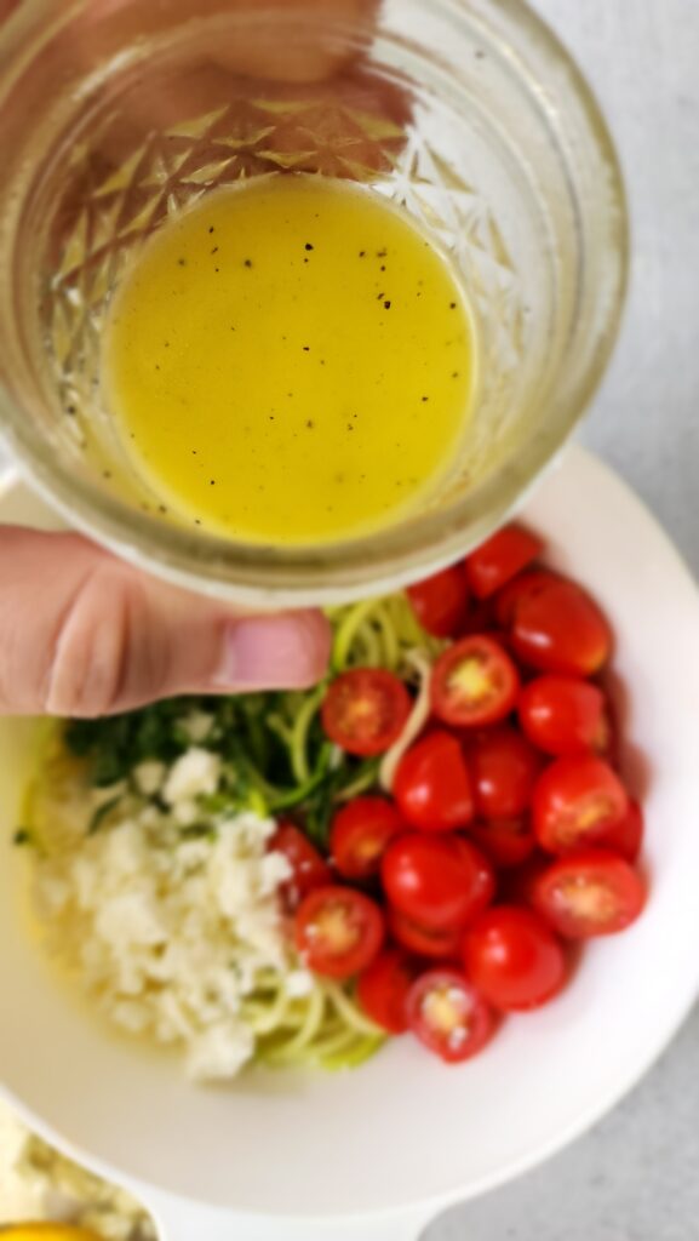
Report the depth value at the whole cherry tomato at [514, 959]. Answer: 427 mm
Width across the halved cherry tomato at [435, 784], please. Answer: 24 mm
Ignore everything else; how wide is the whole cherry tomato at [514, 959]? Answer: 26 mm
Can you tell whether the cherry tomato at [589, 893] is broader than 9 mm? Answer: yes
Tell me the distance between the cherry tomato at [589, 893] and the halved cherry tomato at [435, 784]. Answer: 46 mm
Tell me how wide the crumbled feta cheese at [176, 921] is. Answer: 59 mm
